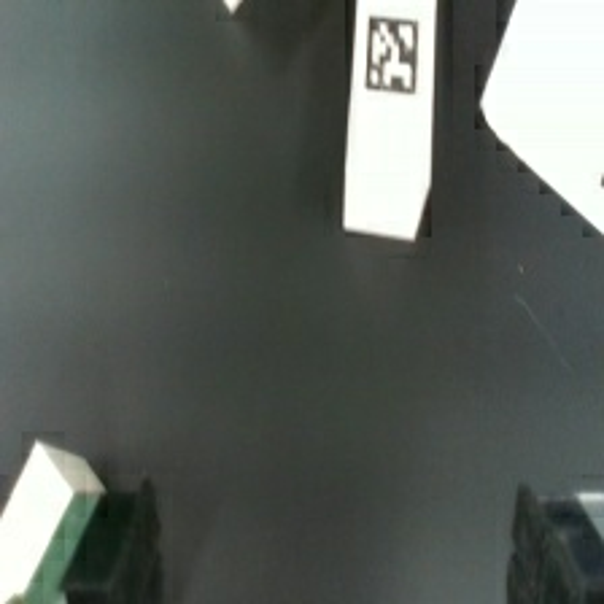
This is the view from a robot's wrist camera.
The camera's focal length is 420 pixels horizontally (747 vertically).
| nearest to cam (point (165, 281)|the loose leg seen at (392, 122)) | the loose leg seen at (392, 122) |
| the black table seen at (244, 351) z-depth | 178 millimeters |
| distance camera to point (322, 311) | 179 millimeters |
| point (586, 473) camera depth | 161 millimeters |
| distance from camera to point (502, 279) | 177 millimeters |
